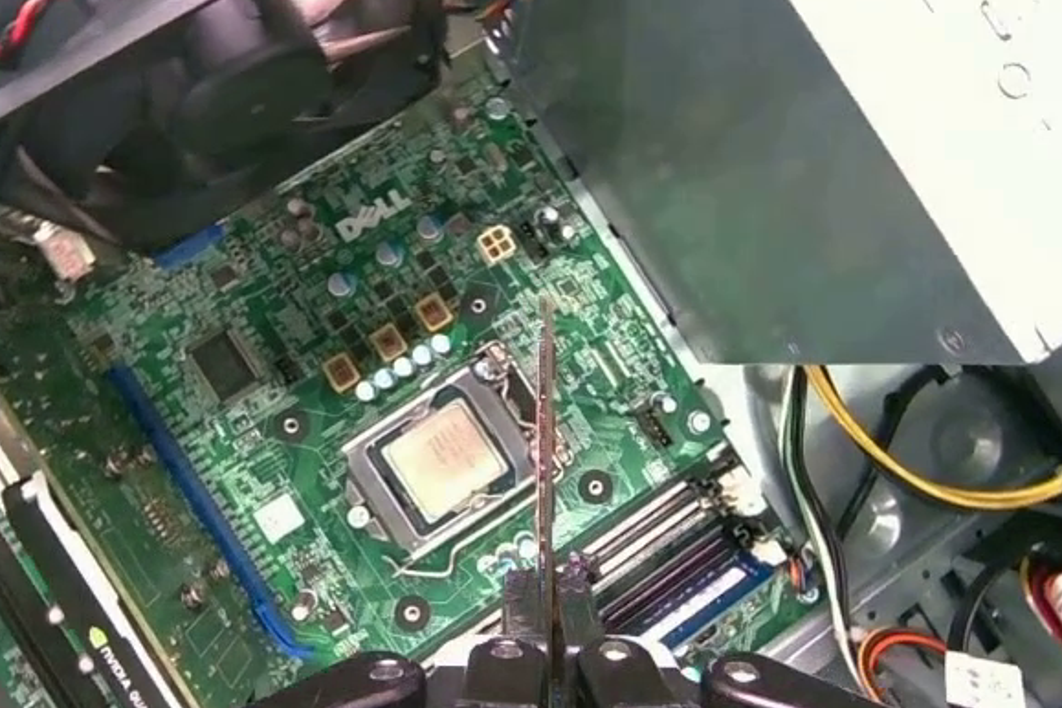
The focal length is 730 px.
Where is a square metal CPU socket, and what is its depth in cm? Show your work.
Location: (453, 444)
Edge pixels: (369, 507), (514, 417)
Size in the image = sqrt((514 - 369)^2 + (507 - 417)^2) = 171 px
Physical size: about 5.7 cm
Depth = focal length * physical size / size in the image = 730 * 5.7 / 171 = 24.3 cm
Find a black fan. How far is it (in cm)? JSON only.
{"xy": [208, 81], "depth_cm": 13.9}
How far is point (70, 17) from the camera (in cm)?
10.6
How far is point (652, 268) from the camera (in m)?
0.259
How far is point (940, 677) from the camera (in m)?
0.214
